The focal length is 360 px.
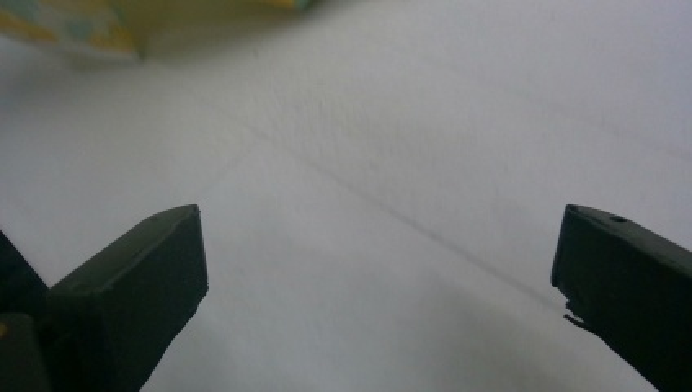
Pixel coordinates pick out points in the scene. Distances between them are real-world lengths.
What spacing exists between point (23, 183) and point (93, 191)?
4.1 cm

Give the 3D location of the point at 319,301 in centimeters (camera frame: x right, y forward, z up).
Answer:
(-1.0, 13.3, -4.0)

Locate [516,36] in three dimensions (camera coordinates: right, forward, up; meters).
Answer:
(0.097, 0.200, 0.090)

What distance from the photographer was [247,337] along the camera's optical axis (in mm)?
129

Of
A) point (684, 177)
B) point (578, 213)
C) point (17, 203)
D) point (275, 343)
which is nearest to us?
point (578, 213)

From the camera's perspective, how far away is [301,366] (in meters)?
0.12

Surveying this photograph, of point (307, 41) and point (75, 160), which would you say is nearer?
point (75, 160)

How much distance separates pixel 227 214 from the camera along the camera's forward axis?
15.5 centimetres

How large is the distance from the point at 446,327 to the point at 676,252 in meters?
0.07

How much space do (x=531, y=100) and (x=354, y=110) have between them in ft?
0.29

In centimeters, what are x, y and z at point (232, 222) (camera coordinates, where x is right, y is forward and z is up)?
(-4.9, 15.3, -1.2)

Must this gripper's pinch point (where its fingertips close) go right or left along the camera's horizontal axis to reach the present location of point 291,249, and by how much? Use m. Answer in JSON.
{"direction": "left", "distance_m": 0.031}

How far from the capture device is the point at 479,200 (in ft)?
0.49

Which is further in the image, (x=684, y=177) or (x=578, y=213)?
(x=684, y=177)

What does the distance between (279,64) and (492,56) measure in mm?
118

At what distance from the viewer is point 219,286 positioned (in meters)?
0.14

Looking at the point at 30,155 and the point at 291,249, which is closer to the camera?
the point at 291,249

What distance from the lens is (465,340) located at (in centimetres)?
12.1

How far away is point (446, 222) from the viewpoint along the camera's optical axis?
0.479ft

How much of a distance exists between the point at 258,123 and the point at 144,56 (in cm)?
9.9

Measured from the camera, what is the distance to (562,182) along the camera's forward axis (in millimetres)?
153

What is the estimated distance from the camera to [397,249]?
0.14 metres

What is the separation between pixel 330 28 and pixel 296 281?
15.5 centimetres

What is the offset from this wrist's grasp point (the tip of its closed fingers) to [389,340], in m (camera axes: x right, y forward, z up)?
(0.006, 0.011, -0.044)

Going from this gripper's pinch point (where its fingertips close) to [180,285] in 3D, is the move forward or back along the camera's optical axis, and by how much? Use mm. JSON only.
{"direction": "back", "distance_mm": 36}

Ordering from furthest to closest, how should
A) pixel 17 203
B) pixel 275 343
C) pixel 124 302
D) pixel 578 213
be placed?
pixel 17 203 → pixel 275 343 → pixel 578 213 → pixel 124 302

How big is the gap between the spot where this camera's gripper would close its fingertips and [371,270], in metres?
0.03
